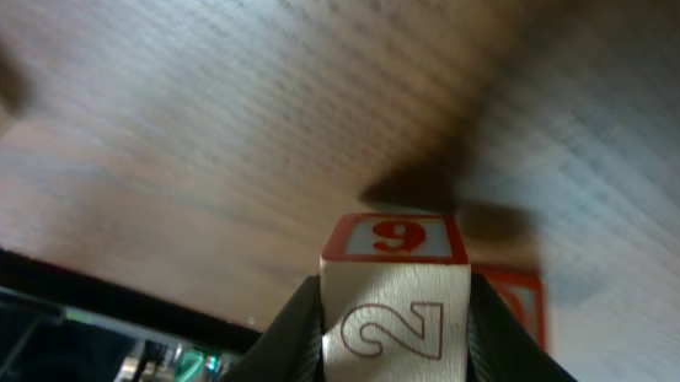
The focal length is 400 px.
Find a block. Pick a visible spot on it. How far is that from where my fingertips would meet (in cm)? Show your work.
Where the fingertips would meet: pixel (386, 305), depth ≈ 9.5 cm
Block: pixel (395, 267), depth ≈ 7.4 cm
Forward = object depth − fingertip depth = 7.4 − 9.5 = -2.1 cm
Right of the fingertips ≈ 0.2 cm
Down from the fingertips ≈ -1.5 cm
Straight-line distance = √(forward² + right² + down²) = √((-2.1)² + 0.2² + (-1.5)²) = 2.6 cm
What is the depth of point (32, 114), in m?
0.102
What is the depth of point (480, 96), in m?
0.070
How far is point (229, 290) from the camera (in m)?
0.216
